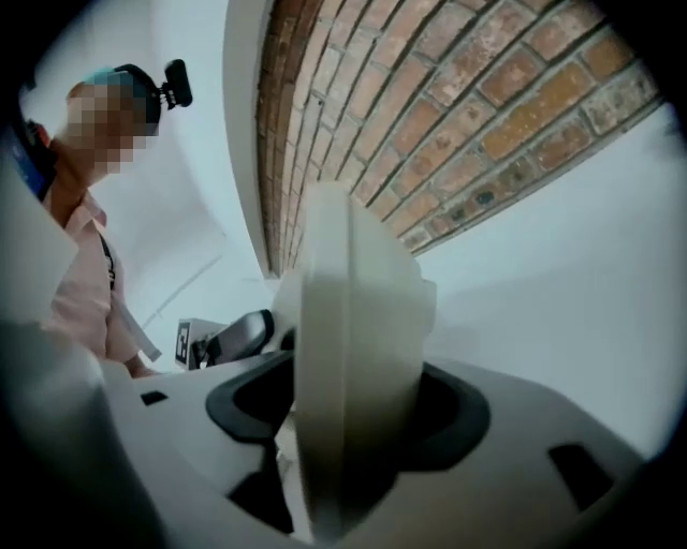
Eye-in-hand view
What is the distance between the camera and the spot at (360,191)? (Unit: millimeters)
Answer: 390 millimeters.
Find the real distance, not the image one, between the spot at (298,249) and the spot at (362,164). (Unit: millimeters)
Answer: 666 millimeters.
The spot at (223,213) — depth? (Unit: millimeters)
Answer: 1121 millimeters.
